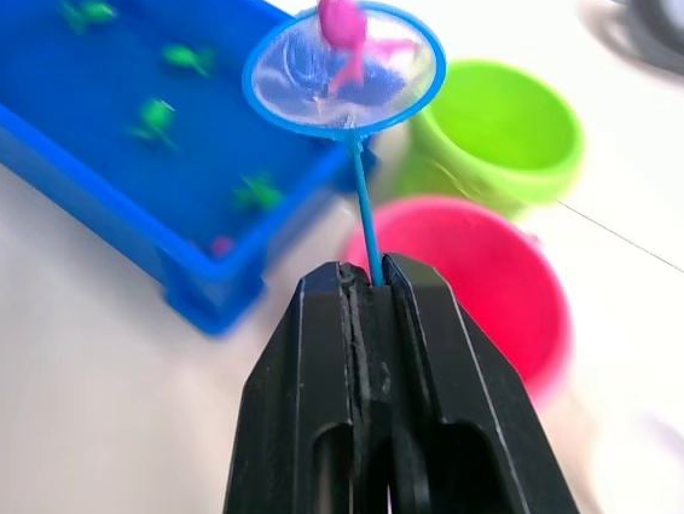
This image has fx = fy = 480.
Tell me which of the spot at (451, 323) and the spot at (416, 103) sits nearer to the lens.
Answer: the spot at (451, 323)
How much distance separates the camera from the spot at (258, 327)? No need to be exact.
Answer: approximately 11 inches
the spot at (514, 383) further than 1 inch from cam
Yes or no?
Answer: yes
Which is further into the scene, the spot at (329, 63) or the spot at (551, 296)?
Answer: the spot at (551, 296)
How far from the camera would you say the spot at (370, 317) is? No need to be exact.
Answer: approximately 3 inches
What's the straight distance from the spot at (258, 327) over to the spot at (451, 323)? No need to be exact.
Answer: approximately 9 inches
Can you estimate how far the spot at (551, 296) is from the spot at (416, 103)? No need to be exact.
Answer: approximately 5 inches
